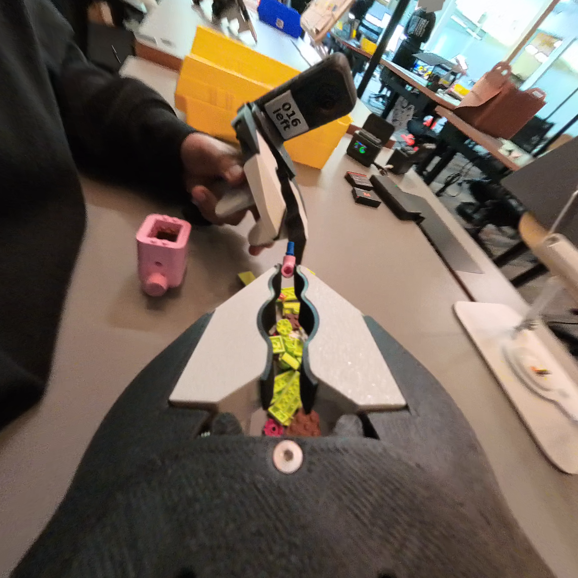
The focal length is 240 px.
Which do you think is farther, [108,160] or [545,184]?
[545,184]

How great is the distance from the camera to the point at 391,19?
116.7cm

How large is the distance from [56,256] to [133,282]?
55 millimetres

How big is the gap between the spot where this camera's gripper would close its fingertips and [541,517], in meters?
0.339

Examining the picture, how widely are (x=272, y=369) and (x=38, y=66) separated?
279mm

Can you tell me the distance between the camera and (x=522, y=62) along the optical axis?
180.77 inches

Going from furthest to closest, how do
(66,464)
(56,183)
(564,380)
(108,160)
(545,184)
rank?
(564,380), (545,184), (108,160), (56,183), (66,464)

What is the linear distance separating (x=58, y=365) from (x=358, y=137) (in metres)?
0.676

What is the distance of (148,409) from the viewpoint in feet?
0.204

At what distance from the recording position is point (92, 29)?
0.881 meters

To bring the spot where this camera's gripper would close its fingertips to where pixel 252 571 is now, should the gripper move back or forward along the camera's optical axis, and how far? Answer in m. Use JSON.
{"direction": "back", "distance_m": 0.116}

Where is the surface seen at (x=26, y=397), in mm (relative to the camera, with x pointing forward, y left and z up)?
(146, 157, -65)

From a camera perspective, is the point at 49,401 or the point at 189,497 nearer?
the point at 189,497

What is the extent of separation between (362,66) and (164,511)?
5221 mm

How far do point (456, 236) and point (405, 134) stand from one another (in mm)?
4184

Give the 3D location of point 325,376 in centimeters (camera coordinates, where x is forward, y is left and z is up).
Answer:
(7.1, -1.1, -2.6)

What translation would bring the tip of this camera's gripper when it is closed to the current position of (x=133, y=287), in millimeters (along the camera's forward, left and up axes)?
(67, 141, -13)

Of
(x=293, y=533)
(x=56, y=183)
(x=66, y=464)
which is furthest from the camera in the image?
(x=56, y=183)

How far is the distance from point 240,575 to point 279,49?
150.1 centimetres

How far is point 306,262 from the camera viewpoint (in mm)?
324

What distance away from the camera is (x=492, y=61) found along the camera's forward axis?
4497 millimetres

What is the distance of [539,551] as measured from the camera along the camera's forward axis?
209mm

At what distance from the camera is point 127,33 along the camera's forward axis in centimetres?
96.7

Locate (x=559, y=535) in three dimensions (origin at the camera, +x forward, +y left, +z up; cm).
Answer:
(22.4, -25.0, -22.8)

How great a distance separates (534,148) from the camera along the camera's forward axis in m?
2.680

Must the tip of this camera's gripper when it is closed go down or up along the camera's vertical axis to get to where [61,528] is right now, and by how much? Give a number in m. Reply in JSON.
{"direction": "down", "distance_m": 0.057}

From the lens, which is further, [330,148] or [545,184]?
[330,148]
